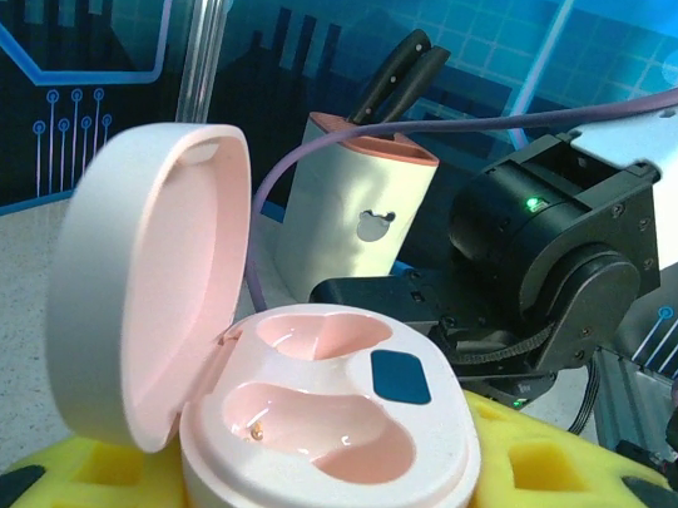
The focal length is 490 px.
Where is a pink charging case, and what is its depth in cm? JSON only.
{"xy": [321, 423], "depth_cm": 7.3}
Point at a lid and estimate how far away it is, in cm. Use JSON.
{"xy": [154, 270], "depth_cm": 7.7}
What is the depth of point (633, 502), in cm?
6.3
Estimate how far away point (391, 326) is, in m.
0.096
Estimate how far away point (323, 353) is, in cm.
9.7
